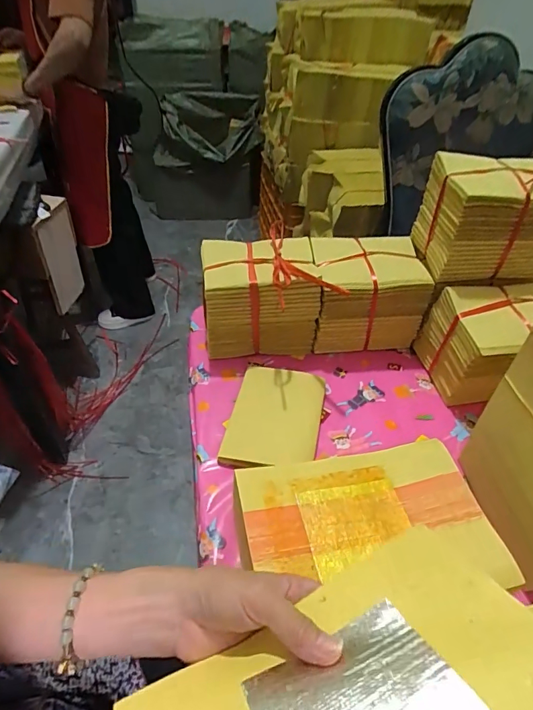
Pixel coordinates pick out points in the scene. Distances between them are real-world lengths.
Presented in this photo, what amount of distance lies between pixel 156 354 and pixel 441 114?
3.980ft

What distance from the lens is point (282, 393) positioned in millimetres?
600

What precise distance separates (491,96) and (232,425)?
42.17 inches

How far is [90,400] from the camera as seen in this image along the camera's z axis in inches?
62.11

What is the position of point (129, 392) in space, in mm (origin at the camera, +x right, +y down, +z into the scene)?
(-494, 137, 1581)

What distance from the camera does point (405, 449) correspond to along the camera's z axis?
0.484 metres

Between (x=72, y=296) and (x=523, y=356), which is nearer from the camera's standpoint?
(x=523, y=356)

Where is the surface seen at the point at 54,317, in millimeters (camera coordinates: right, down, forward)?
(-907, -159, 1865)

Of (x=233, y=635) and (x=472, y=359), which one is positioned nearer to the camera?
(x=233, y=635)

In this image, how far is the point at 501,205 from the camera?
1.756ft

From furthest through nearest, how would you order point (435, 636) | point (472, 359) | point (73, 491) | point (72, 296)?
point (72, 296) > point (73, 491) > point (472, 359) > point (435, 636)

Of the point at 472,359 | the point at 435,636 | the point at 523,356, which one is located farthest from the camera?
the point at 472,359

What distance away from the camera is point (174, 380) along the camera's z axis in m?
1.641

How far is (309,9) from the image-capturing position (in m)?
1.484

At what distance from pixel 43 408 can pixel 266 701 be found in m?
1.174

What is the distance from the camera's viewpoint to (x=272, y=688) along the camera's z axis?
0.808ft

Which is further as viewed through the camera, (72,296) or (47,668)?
(72,296)

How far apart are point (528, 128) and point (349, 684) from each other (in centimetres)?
136.9

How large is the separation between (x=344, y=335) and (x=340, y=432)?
0.161 m

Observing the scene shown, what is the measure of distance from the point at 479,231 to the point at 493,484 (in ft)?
1.023

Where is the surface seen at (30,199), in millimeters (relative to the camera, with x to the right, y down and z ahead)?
(-665, -438, 1232)

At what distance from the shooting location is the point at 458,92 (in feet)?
3.486

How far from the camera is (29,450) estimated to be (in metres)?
1.233
